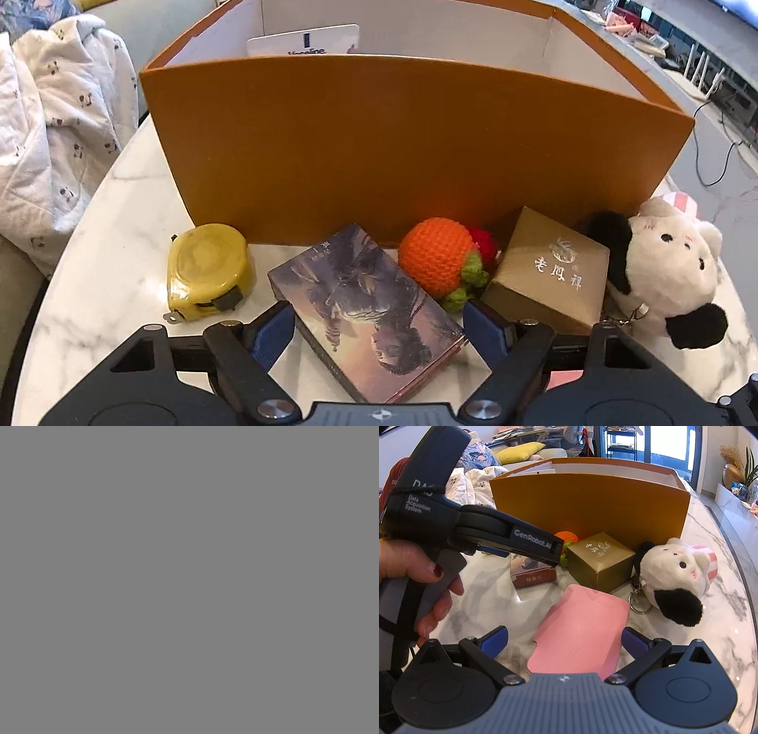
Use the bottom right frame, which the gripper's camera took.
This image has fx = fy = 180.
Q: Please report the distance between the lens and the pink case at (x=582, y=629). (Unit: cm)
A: Roughly 15.4 cm.
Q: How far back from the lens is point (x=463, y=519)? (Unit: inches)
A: Roughly 3.5 in.
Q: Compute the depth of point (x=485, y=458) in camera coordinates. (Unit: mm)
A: Roughly 1022 mm.
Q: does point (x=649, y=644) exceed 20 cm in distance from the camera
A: No.
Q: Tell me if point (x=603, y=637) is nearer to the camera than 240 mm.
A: Yes.
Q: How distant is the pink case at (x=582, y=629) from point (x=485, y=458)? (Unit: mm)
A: Roughly 1510 mm.
